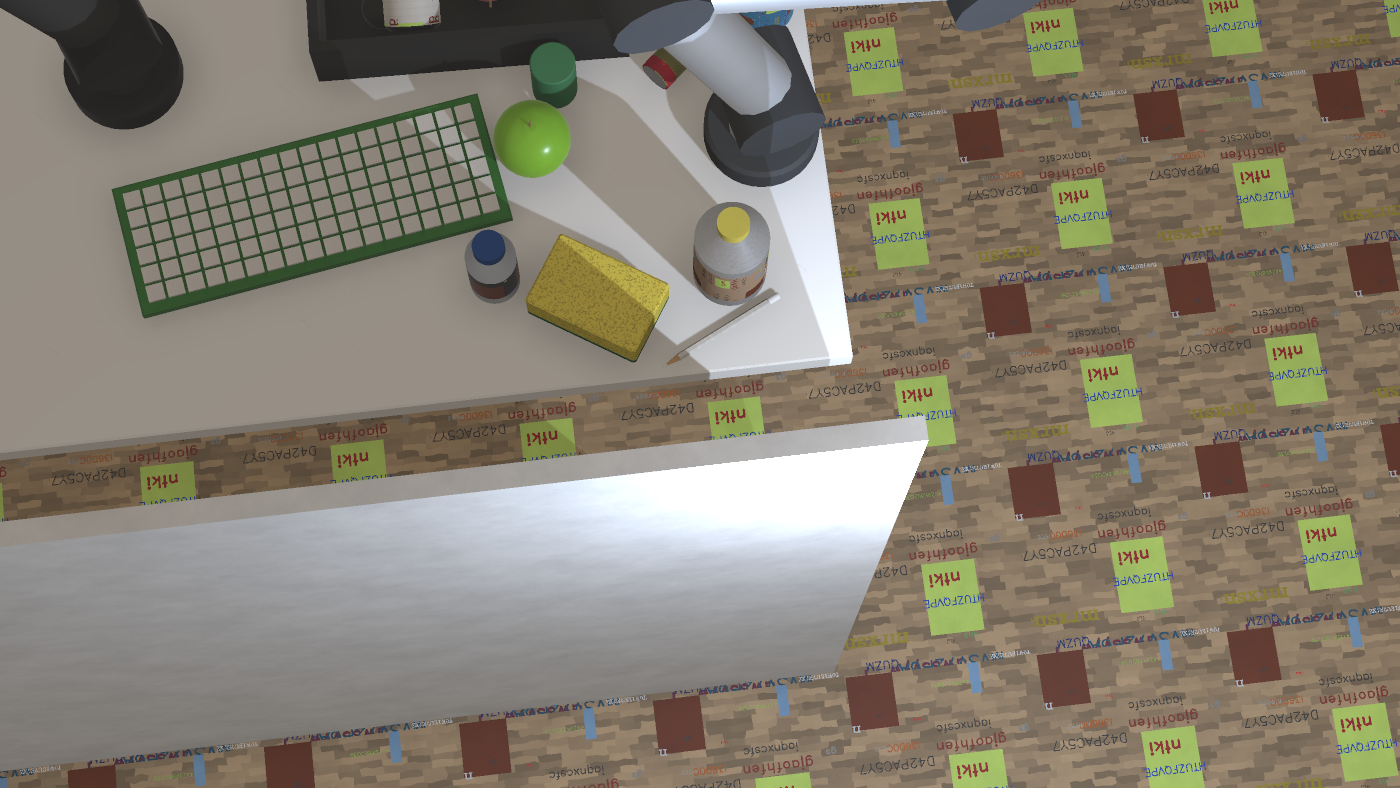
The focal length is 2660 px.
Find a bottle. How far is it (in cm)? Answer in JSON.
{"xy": [492, 267], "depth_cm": 242.7}
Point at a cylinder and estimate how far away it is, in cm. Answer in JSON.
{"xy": [553, 74], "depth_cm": 250.0}
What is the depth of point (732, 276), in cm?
242.2
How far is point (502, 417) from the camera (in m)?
3.32
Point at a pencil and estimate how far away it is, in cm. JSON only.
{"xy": [724, 328], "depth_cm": 250.0}
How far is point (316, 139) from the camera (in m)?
2.53
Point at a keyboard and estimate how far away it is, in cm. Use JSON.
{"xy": [311, 205], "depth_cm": 251.7}
